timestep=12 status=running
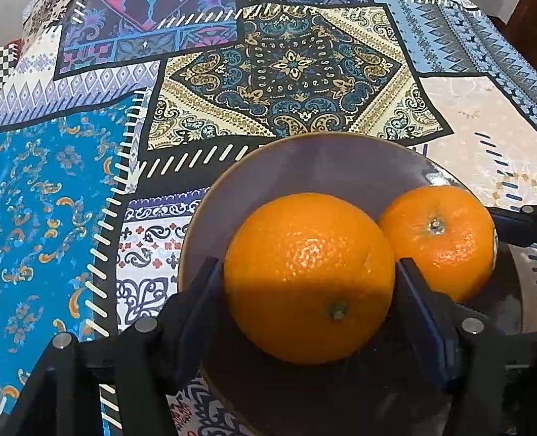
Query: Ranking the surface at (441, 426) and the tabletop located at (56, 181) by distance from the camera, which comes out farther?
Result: the tabletop located at (56, 181)
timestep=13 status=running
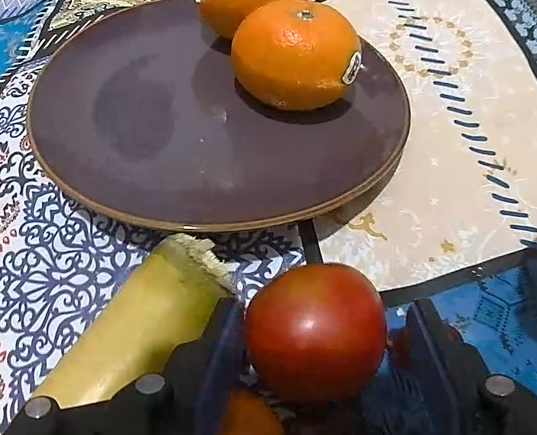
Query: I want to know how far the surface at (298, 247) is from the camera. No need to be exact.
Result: approximately 16 cm
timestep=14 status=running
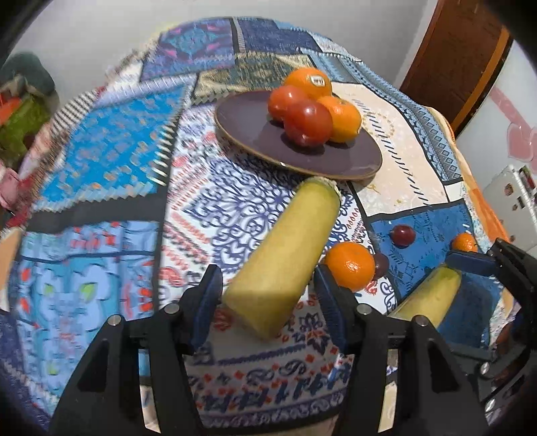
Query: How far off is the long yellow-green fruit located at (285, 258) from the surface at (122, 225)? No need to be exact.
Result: approximately 13 cm
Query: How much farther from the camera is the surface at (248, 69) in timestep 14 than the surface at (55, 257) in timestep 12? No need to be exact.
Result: 16 cm
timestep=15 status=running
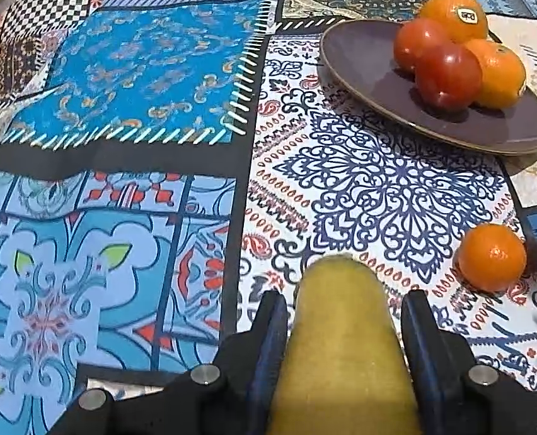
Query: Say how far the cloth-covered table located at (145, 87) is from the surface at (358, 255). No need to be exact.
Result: approximately 20 cm
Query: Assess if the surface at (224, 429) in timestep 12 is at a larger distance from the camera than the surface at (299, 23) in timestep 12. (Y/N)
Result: N
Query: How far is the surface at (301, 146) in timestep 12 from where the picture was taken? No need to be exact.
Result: approximately 19 cm
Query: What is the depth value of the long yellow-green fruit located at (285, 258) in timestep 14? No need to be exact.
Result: approximately 11 cm
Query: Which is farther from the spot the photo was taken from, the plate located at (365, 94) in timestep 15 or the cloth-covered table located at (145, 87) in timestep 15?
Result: the cloth-covered table
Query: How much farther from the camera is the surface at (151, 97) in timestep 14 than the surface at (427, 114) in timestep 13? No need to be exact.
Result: 8 cm
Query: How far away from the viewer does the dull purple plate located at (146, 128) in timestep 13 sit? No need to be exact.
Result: approximately 18 cm
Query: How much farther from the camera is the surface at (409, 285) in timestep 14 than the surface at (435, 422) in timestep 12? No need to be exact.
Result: 3 cm
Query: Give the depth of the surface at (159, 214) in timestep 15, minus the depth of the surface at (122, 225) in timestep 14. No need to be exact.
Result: 7 cm
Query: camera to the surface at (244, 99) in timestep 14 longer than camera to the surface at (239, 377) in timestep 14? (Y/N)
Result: Y
